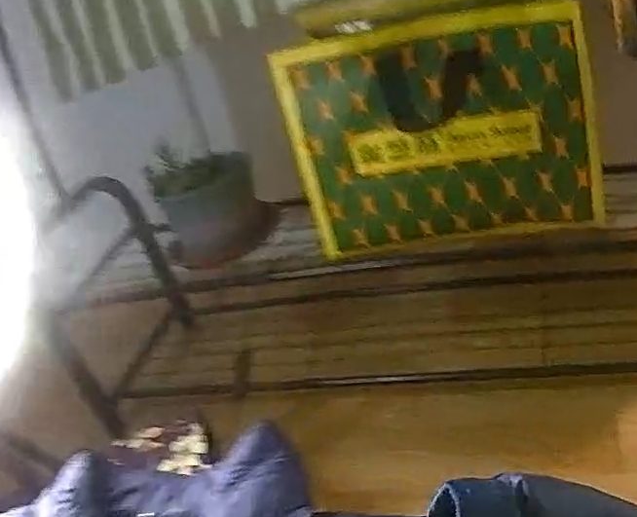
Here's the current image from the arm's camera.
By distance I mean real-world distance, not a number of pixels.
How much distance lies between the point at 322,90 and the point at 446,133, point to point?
0.142 metres

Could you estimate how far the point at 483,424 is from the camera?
0.746 metres

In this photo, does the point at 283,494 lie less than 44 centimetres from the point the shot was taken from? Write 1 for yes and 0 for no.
1

